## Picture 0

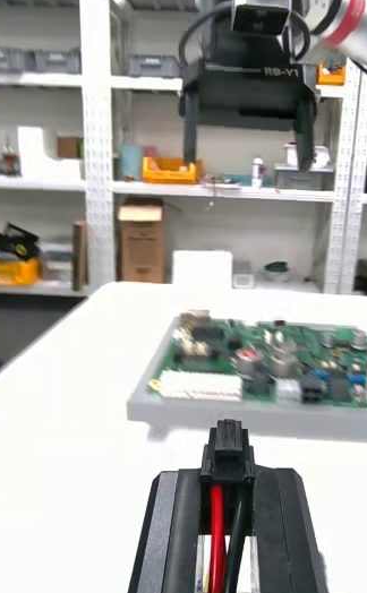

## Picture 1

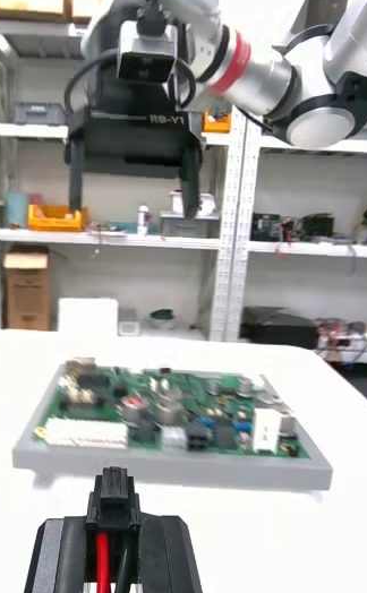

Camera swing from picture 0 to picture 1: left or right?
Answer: right
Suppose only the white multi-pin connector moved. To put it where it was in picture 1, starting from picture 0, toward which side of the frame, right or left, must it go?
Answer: left
